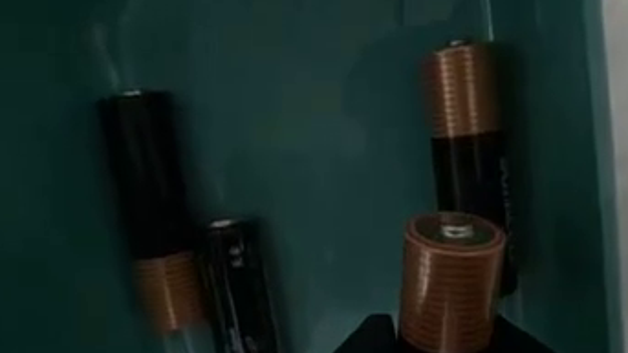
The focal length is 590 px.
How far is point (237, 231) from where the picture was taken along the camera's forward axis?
118 mm

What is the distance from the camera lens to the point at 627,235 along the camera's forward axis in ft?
0.378

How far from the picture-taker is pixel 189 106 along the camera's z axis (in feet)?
0.405

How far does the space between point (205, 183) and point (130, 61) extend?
28mm

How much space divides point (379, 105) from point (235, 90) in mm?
29

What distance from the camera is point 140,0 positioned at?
12.3cm

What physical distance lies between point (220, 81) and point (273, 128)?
0.046 ft

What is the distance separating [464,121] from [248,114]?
4.3 cm

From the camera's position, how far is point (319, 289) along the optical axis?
0.407ft

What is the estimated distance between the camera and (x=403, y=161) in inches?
4.68

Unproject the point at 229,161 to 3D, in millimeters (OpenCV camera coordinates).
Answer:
(-17, -3, 123)

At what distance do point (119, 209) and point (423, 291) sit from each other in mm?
68

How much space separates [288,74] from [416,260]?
5.6cm

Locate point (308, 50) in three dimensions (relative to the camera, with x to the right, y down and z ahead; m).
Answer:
(-0.001, -0.025, 0.121)

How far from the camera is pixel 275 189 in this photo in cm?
12.3

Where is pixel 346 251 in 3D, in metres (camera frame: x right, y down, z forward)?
(0.007, 0.016, 0.122)

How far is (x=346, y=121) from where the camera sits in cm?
12.1

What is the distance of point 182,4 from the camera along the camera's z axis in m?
0.123
